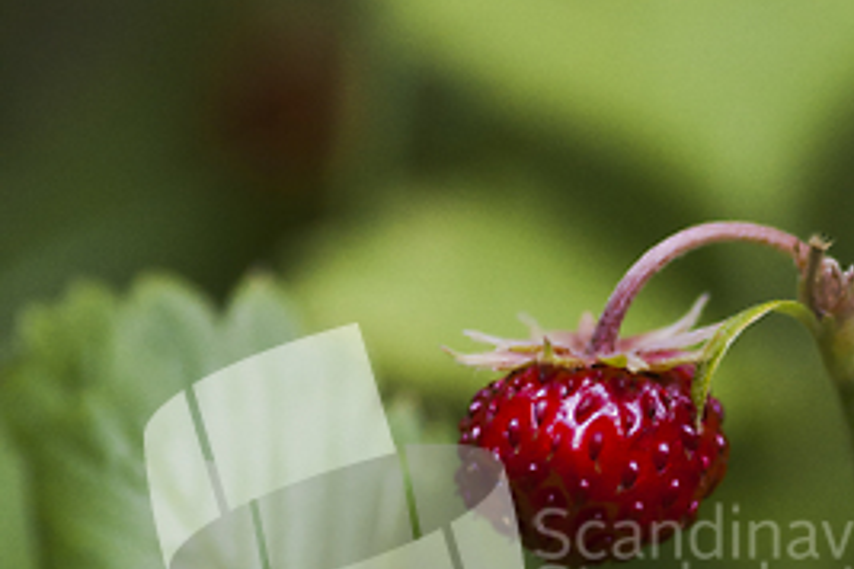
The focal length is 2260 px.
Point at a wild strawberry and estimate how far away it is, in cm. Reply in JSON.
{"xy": [615, 410], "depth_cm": 9.7}
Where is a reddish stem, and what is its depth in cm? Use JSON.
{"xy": [679, 250], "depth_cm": 9.4}
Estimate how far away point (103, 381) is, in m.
0.13
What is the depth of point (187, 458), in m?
0.12
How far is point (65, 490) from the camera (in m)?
0.12
